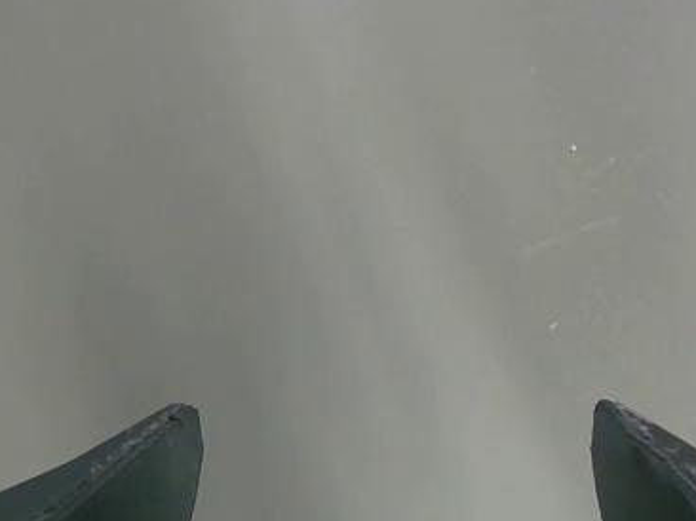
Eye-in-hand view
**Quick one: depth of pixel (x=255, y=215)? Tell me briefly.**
It's 375 mm away.

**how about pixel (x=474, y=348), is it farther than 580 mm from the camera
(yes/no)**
No.

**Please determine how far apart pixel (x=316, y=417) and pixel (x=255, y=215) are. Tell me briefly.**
104 mm

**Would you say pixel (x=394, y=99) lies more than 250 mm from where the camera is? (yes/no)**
Yes.

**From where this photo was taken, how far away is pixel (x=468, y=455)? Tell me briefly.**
Roughly 365 mm.

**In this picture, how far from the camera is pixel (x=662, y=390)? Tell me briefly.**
That's 373 mm.

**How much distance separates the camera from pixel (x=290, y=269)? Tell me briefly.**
Roughly 372 mm.

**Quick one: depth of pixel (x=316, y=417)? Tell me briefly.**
Approximately 364 mm.

